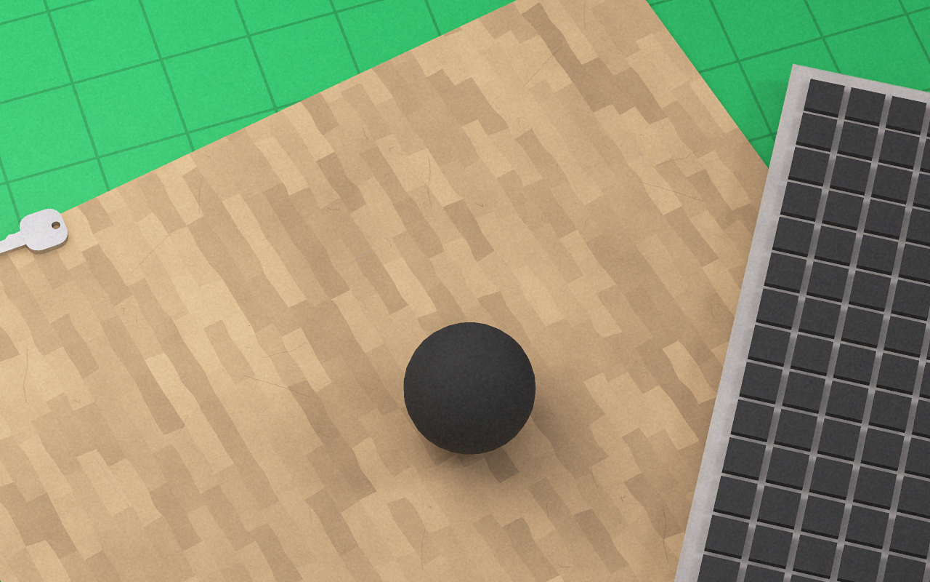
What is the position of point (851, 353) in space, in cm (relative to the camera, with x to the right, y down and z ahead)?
(16.9, 2.7, 141.9)

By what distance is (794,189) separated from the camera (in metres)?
1.46

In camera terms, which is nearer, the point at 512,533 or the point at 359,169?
the point at 512,533

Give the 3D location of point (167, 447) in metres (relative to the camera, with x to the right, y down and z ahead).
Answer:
(-0.129, 0.068, 1.409)

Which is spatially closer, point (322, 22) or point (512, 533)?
point (512, 533)

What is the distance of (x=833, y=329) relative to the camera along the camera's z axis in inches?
56.10

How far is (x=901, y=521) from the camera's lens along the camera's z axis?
1.38 m

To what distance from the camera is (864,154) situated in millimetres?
1470

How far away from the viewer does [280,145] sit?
1.49 metres

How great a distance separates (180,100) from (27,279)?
116 millimetres

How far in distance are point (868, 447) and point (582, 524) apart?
0.418 ft

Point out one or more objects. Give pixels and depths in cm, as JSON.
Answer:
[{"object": "key", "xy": [37, 233], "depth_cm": 145.7}]

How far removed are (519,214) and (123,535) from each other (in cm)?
23.5

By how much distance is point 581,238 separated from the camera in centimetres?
146.5

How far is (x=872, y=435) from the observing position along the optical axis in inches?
55.09

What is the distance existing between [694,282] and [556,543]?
0.14m

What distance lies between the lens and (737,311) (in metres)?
1.43
